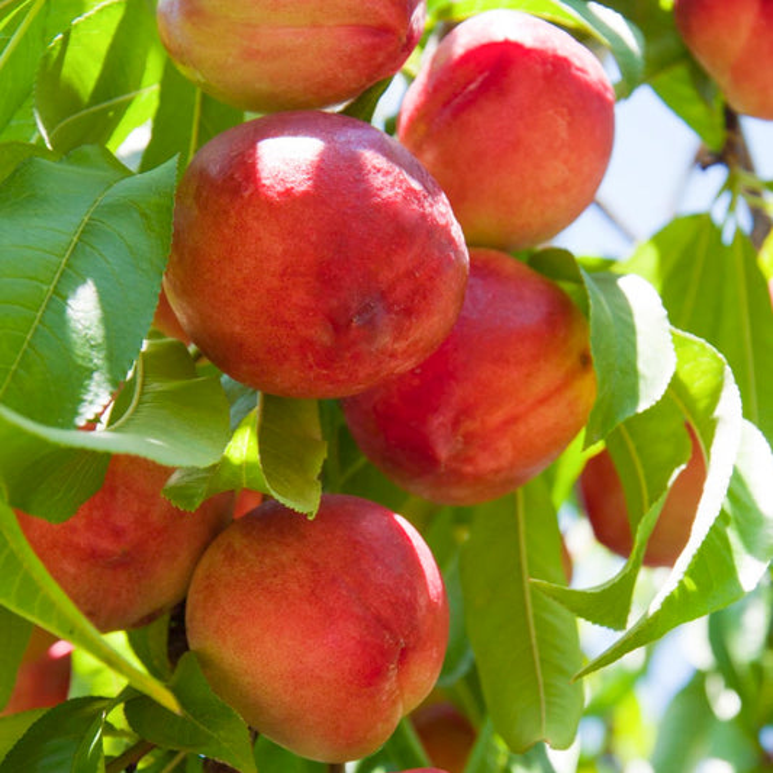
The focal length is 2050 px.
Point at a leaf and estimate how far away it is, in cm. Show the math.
Position in the image: (522, 621)
Endpoints: (508, 496), (537, 740)
Apparent size = sqrt((537 - 508)**2 + (740 - 496)**2) = 246 px
Physical size ~ 7.1 cm
Distance = focal length * physical size / apparent size = 2050 * 7.1 / 246 = 59.2 cm
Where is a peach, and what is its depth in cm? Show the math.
Position in the image: (312, 257)
Endpoints: (179, 199), (454, 315)
Apparent size = sqrt((454 - 179)**2 + (315 - 199)**2) = 298 px
Physical size ~ 7.0 cm
Distance = focal length * physical size / apparent size = 2050 * 7.0 / 298 = 48.2 cm
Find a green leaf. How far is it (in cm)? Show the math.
Position in the image: (712, 531)
Endpoints: (695, 618), (724, 363)
Apparent size = sqrt((724 - 695)**2 + (618 - 363)**2) = 257 px
Physical size ~ 6.2 cm
Distance = focal length * physical size / apparent size = 2050 * 6.2 / 257 = 49.5 cm
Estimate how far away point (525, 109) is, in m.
0.56
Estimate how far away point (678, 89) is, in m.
0.69
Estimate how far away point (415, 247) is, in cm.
48.0
